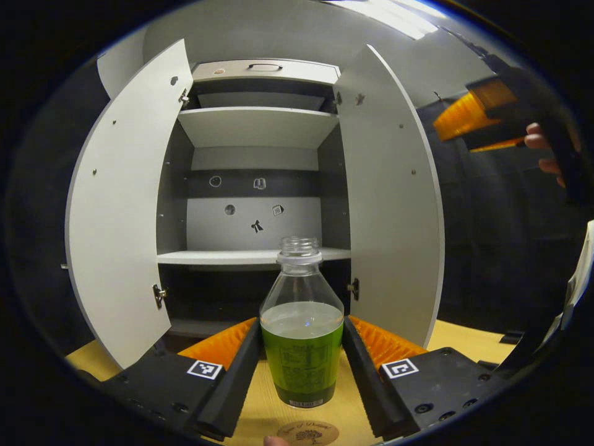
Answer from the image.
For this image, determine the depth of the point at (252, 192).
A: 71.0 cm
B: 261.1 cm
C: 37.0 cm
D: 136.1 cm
A: 71.0 cm
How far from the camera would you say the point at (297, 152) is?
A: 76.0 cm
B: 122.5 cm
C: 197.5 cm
A: 76.0 cm
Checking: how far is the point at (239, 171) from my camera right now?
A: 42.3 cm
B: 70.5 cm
B: 70.5 cm
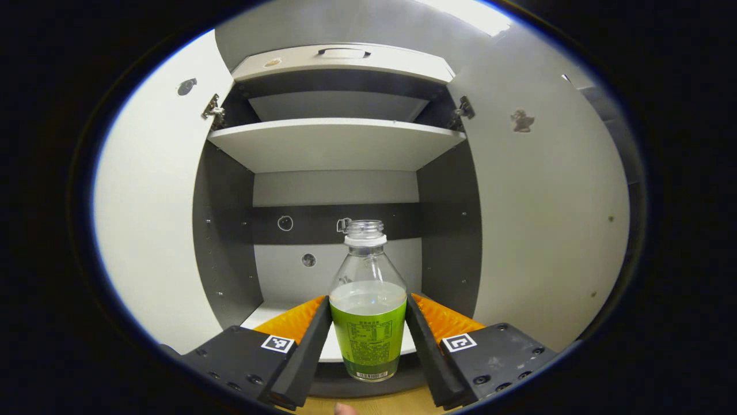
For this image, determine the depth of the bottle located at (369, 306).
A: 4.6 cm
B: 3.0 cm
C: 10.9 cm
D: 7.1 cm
C: 10.9 cm
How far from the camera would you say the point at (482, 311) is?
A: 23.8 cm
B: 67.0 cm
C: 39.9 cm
A: 23.8 cm
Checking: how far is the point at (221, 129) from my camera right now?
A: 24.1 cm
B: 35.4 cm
A: 24.1 cm
